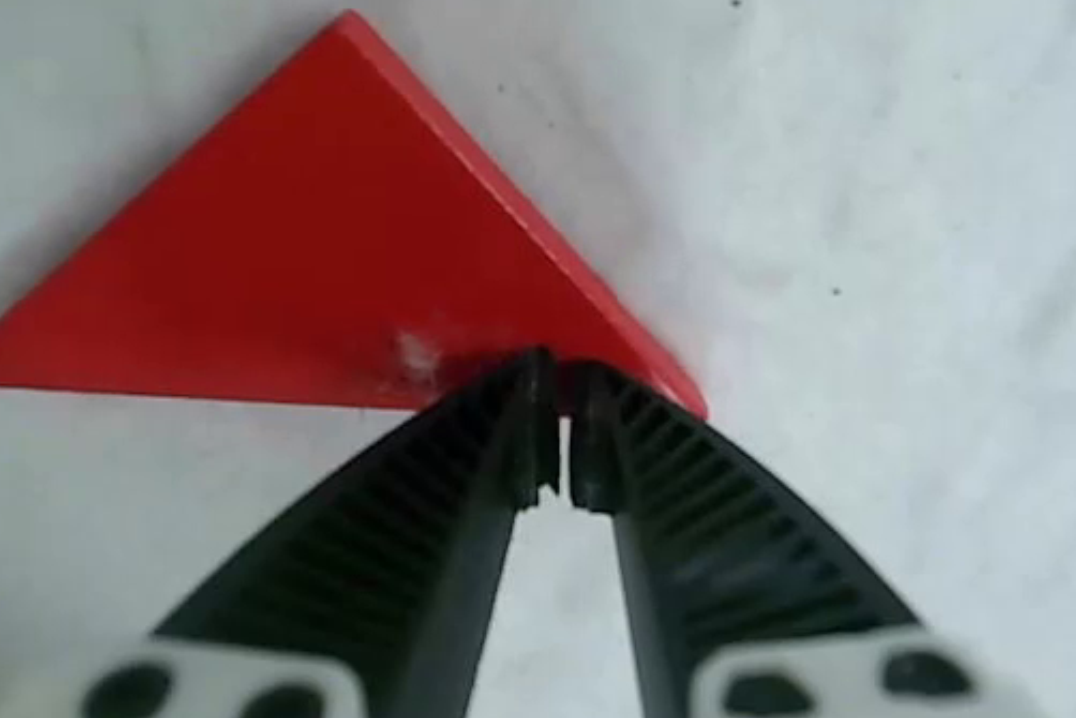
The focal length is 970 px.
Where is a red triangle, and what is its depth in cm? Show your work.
Position in the image: (329, 256)
Edges: (325, 404), (346, 13)
Apparent size = √((346 - 325)² + (404 - 13)²) = 392 px
Real size ≈ 5.1 cm
Depth = focal length × real size / apparent size = 970 × 5.1 / 392 = 12.6 cm
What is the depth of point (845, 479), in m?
0.139
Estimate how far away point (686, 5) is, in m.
0.117
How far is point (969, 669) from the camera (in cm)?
7.6
